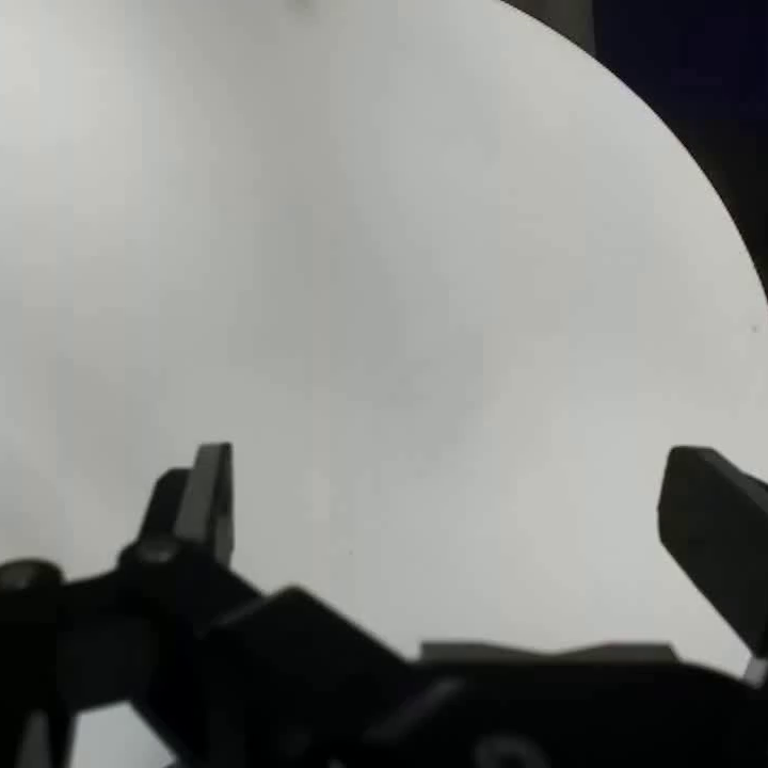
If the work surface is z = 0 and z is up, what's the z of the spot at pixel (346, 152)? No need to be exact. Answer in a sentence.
It's 0 in up.
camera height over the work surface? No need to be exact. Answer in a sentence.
The camera is at 16 in.
